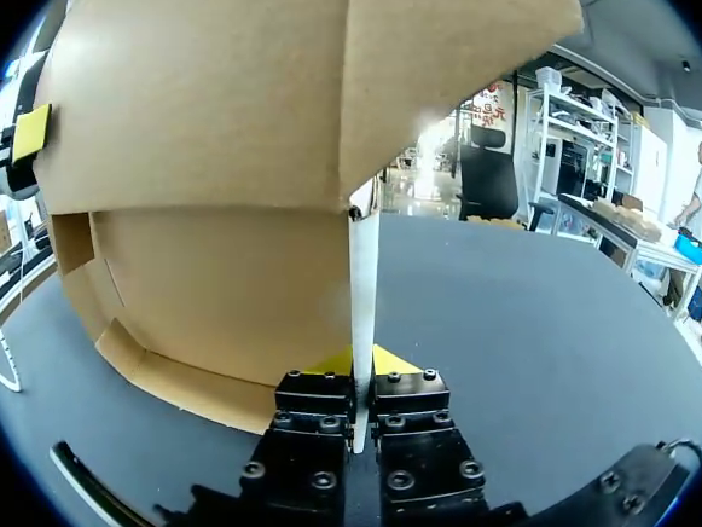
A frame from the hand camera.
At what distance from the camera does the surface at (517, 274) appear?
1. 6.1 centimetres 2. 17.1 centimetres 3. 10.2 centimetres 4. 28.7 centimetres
4
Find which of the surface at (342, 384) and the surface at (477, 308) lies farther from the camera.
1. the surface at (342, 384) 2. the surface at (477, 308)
2
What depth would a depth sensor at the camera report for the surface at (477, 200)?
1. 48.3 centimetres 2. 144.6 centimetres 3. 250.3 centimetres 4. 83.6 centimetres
2
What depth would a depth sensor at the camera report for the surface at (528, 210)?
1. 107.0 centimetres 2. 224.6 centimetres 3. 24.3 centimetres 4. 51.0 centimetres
2
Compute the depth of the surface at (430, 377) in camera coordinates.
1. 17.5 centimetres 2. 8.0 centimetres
2
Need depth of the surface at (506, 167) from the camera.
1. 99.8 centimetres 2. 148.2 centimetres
2
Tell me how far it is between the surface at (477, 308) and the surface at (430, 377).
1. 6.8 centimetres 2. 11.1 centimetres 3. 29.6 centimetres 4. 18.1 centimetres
4
